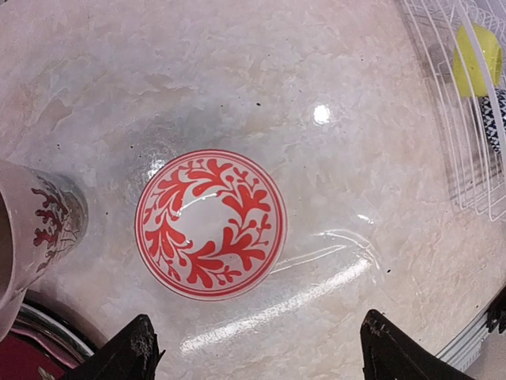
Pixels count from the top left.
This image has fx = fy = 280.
Would shoving the beige mug rightward bring it closer to the middle of the picture? yes
For the beige mug to be kept by the crop, which half of the frame should be trimmed off, right or left? right
